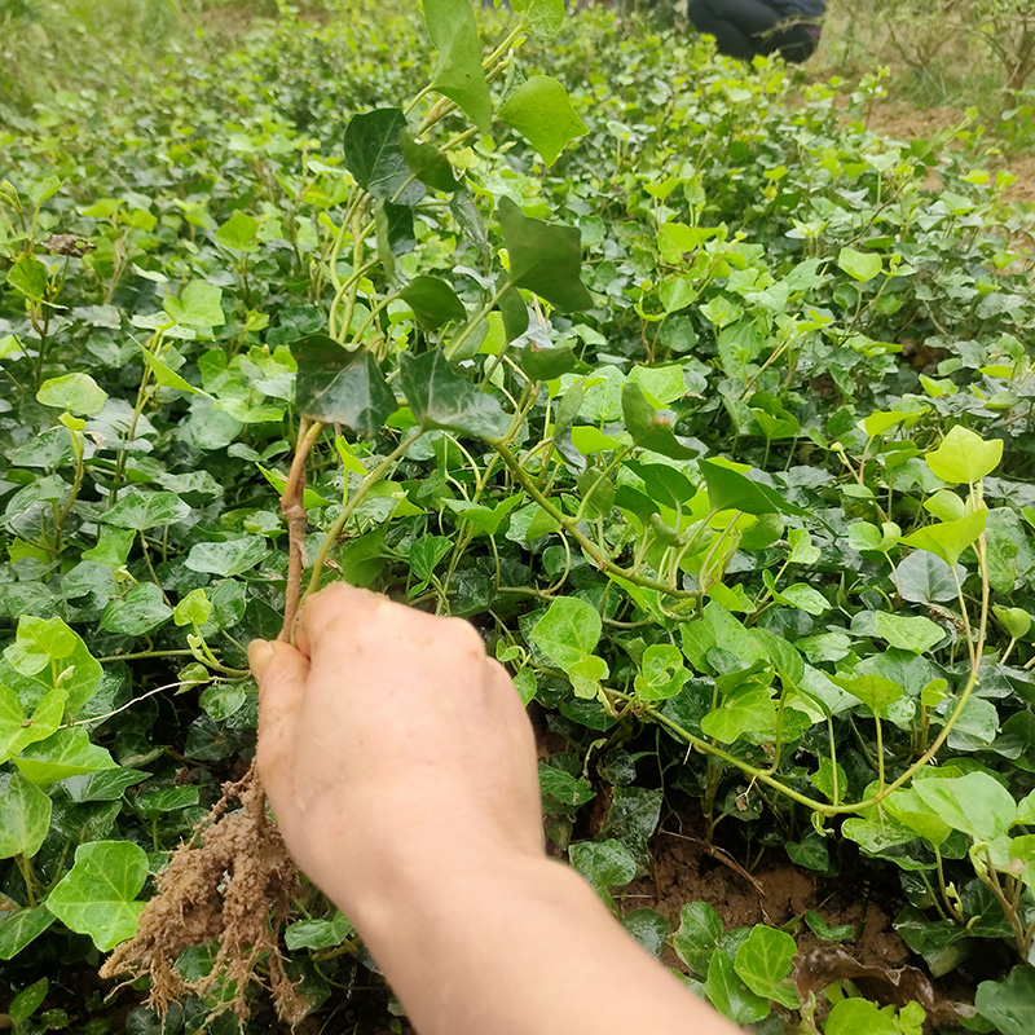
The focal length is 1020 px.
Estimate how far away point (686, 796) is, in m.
0.397
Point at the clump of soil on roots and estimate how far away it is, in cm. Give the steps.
Pixel: (217, 907)
Endpoints: (163, 1011), (256, 773)
Apparent span = √((256 − 163)² + (1011 − 773)²) = 256 px
True span ≈ 7.5 cm
Depth = focal length × true span / apparent span = 1020 × 7.5 / 256 = 29.9 cm
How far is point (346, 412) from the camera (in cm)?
26.3
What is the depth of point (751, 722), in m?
0.322
